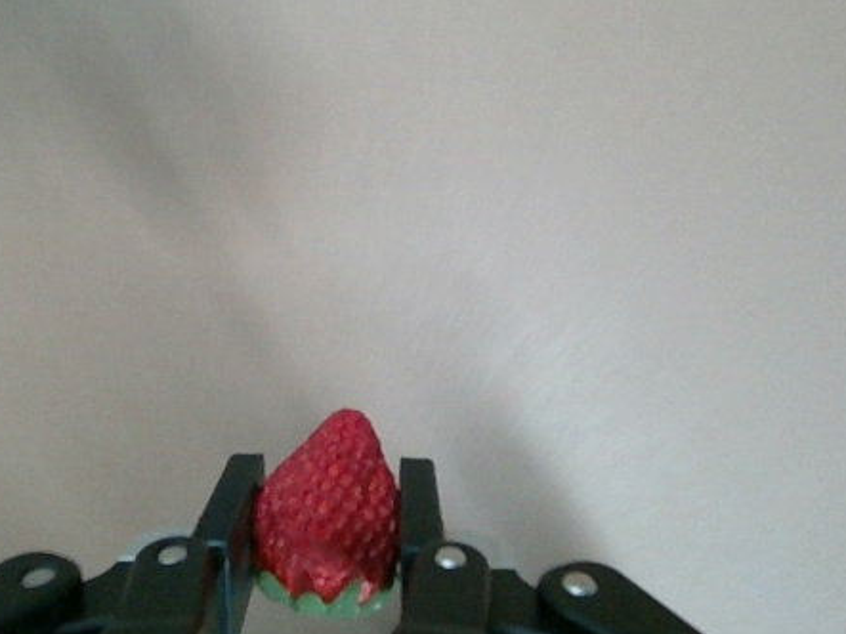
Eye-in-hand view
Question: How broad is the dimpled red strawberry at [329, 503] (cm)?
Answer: 2.7 centimetres

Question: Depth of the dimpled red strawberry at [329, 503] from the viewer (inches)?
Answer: 5.4 inches

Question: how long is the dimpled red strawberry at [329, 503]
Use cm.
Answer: 3.8 centimetres

